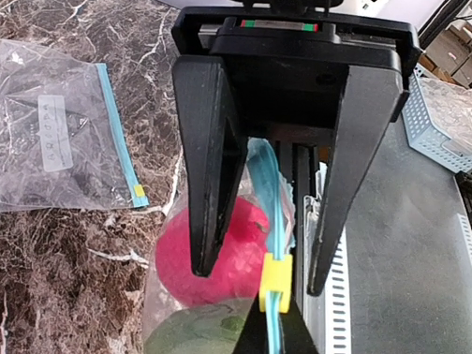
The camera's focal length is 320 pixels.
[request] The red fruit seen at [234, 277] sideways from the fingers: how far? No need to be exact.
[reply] left 0.02 meters
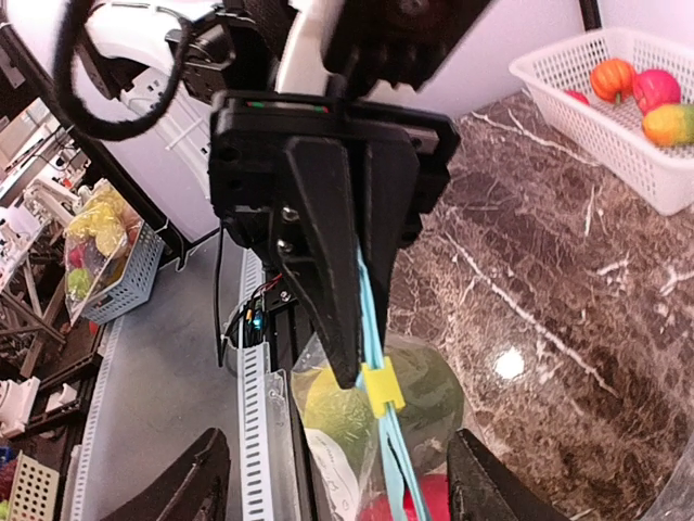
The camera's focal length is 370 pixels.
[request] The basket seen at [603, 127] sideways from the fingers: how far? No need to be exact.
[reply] right 0.29 meters
